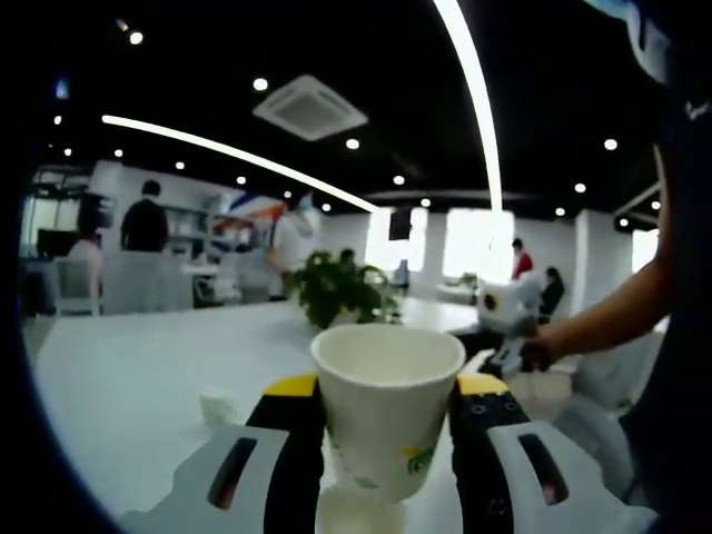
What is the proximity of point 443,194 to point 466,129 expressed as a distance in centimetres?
214.6

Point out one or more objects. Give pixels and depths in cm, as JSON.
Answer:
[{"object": "small cup", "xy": [216, 404], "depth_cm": 23.5}, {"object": "plant", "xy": [335, 293], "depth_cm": 73.7}, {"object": "white paper cup", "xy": [388, 428], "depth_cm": 7.6}]

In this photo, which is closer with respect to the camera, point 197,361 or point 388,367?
point 388,367

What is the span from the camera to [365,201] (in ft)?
19.134

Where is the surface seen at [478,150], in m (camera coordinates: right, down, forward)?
(1.462, -1.830, 2.969)

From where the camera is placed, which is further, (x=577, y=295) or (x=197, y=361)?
(x=577, y=295)

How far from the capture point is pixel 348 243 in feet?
21.984

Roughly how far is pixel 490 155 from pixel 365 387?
314.4cm

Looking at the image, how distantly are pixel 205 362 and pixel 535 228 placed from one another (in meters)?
5.891

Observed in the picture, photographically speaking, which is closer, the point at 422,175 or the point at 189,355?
the point at 189,355

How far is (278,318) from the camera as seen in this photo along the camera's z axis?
0.973 m

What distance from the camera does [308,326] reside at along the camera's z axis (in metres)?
0.938

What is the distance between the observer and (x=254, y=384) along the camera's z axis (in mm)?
430

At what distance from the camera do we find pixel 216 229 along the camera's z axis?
13.698ft

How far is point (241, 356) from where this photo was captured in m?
0.545

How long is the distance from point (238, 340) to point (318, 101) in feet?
7.050

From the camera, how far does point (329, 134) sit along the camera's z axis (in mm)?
2367

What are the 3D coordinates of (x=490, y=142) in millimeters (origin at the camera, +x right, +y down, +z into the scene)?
(1246, -1490, 2194)
